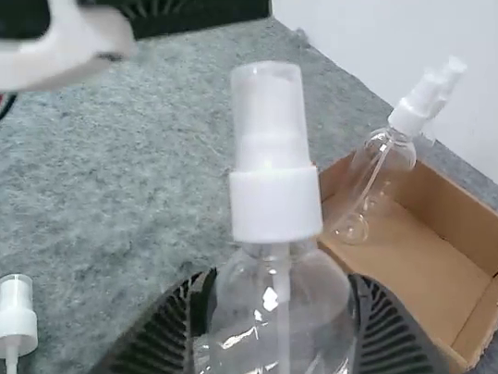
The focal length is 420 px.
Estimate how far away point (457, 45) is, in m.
0.457
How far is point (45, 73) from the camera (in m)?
0.087
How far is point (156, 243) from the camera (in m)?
0.297
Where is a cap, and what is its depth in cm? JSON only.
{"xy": [14, 322], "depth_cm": 22.7}
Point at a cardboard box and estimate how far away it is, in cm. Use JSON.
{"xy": [445, 253], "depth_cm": 35.3}
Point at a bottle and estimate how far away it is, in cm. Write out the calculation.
Position in the image: (383, 160)
Edge pixels: (336, 235), (437, 75)
Apparent size = sqrt((437 - 336)^2 + (235 - 75)^2) = 189 px
Physical size: about 14.0 cm
Depth = focal length * physical size / apparent size = 420 * 14.0 / 189 = 31.1 cm
